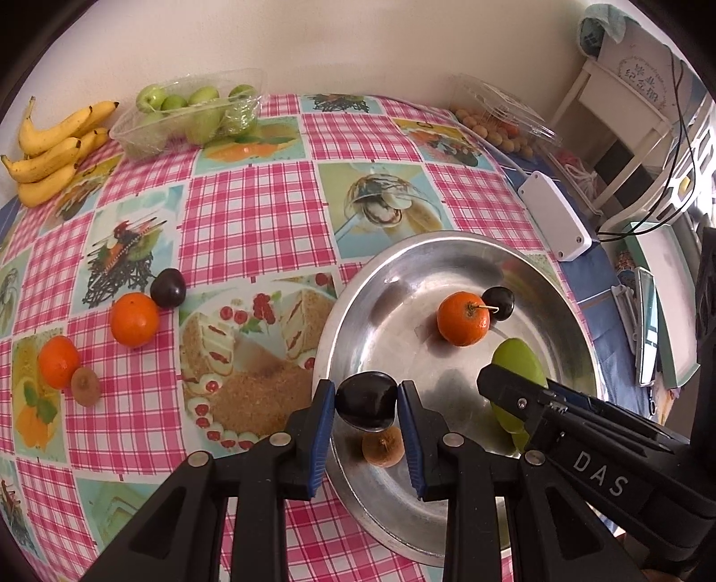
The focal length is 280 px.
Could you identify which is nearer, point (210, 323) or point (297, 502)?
point (297, 502)

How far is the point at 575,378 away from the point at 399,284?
0.579 feet

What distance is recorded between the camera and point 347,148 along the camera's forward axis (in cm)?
24.9

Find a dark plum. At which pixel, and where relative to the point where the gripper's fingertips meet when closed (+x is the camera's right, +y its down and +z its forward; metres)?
[365, 406], offset (0.001, 0.003, -0.021)

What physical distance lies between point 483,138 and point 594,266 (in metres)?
0.26

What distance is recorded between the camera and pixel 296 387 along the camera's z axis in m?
0.16

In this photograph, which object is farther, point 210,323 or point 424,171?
point 424,171

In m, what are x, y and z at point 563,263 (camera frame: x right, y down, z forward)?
(0.239, -0.061, 0.261)

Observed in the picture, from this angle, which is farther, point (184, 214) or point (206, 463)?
point (184, 214)

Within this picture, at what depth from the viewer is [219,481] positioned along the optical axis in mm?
59

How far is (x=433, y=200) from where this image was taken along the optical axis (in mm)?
244

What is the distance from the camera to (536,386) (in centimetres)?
10.1

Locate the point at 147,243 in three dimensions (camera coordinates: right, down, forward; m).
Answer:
(-0.177, -0.059, 0.168)

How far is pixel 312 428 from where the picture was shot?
82 mm

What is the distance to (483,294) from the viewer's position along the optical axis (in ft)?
0.66

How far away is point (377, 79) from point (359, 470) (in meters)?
0.48

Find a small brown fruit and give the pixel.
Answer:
(86, 384)

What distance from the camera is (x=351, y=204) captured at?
219 mm

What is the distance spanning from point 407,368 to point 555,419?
112mm

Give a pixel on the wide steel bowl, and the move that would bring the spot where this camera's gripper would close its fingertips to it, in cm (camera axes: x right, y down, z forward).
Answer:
(577, 345), offset (18.5, -0.9, 5.4)
